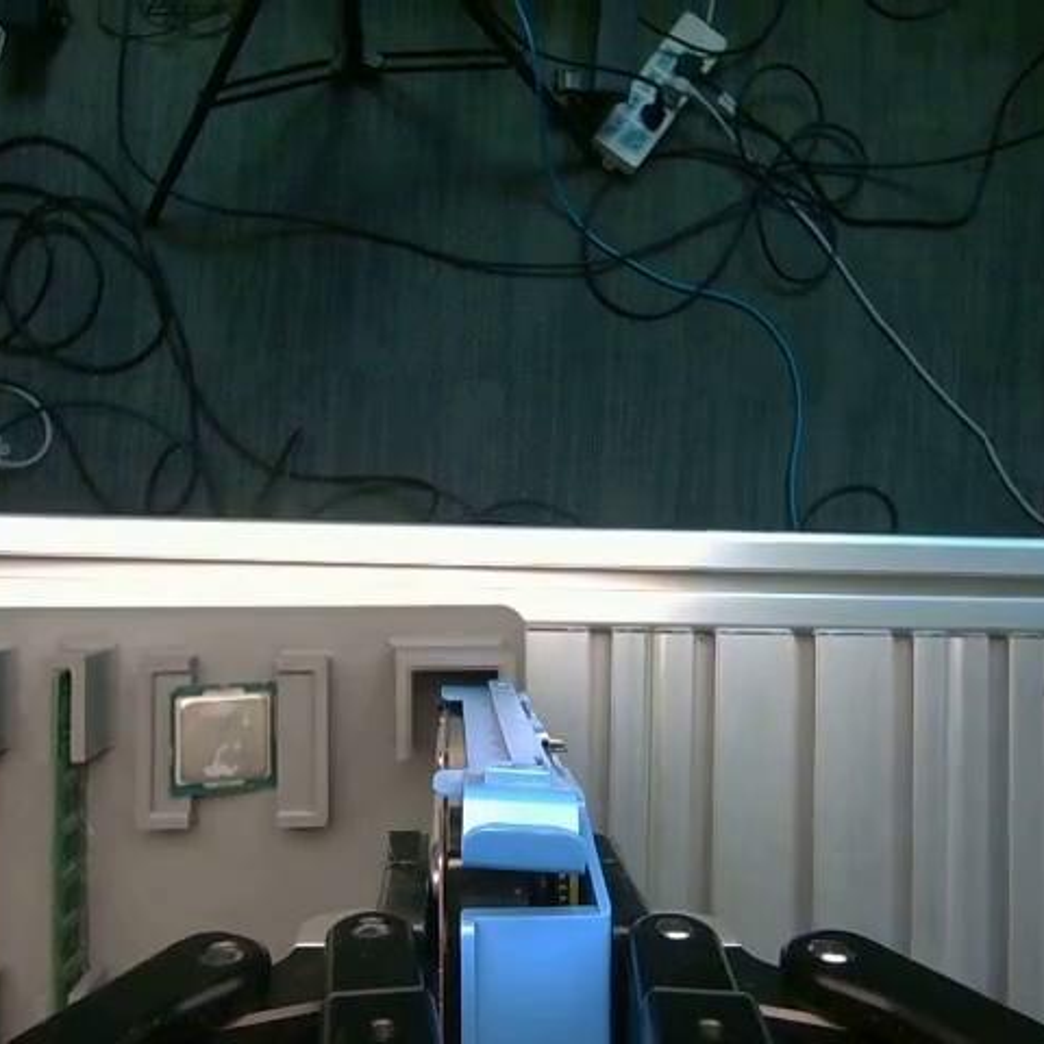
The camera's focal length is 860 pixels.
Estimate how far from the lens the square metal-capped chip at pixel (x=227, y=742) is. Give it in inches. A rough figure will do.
In this image, the depth of the square metal-capped chip at pixel (x=227, y=742) is roughly 12 inches.
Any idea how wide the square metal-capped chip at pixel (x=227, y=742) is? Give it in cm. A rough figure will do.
The breadth of the square metal-capped chip at pixel (x=227, y=742) is about 3 centimeters.
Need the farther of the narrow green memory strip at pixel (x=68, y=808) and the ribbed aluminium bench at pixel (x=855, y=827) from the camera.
Of the narrow green memory strip at pixel (x=68, y=808) and the ribbed aluminium bench at pixel (x=855, y=827), the one sitting further away is the ribbed aluminium bench.
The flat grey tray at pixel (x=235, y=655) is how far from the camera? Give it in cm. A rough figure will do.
The camera sees the flat grey tray at pixel (x=235, y=655) at a depth of 31 centimeters.
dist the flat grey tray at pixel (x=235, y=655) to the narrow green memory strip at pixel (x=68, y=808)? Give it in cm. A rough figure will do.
The Euclidean distance from the flat grey tray at pixel (x=235, y=655) to the narrow green memory strip at pixel (x=68, y=808) measures 7 centimeters.
